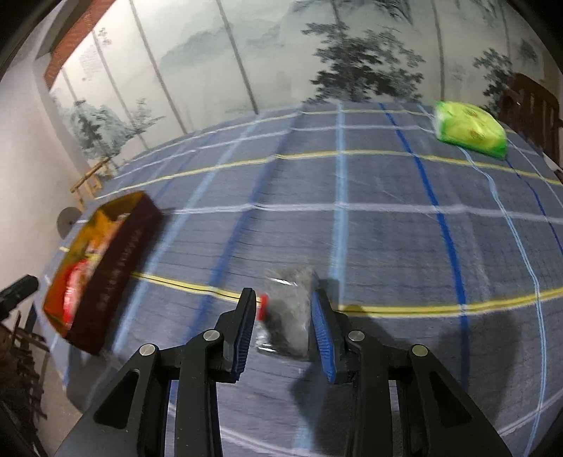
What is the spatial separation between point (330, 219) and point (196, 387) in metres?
0.18

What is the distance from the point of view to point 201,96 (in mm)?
942

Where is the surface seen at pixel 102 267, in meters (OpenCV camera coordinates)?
(-0.209, 0.034, 0.186)

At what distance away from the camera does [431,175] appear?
21.2cm

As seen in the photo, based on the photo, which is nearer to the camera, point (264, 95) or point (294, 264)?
point (294, 264)

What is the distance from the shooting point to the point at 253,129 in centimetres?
43.8

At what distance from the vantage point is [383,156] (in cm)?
25.6

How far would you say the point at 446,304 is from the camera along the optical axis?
12.1 cm

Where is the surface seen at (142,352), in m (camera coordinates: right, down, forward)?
(-0.052, 0.042, 0.060)

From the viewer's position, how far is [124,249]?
22.0cm

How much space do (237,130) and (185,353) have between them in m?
0.50

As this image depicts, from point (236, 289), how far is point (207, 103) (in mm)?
1181

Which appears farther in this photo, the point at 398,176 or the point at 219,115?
the point at 219,115

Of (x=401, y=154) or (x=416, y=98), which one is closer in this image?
(x=401, y=154)

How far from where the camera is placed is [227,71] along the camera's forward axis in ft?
2.68

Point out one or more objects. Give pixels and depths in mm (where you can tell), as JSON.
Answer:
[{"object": "clear-wrapped snack", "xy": [287, 309]}, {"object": "green pack", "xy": [470, 130]}, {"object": "counter", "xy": [387, 239], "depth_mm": 173}]

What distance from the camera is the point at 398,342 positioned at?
0.384ft

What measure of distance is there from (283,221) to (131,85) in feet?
5.08
